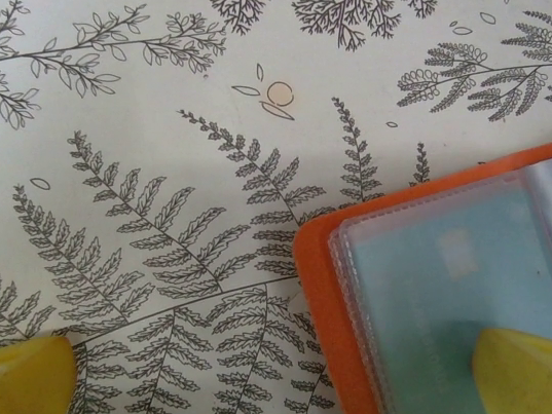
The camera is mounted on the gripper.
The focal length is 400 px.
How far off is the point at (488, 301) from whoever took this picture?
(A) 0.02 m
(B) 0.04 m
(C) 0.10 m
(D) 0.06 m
(C)
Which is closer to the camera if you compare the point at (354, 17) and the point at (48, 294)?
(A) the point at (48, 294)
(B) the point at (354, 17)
(A)
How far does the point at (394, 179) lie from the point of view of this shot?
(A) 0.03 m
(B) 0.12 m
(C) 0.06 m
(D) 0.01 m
(B)
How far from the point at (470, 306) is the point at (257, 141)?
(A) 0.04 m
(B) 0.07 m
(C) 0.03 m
(B)
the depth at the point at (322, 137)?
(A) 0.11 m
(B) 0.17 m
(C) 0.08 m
(A)
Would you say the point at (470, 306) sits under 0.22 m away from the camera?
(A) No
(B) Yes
(B)
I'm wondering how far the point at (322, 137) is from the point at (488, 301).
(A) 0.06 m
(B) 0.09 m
(A)
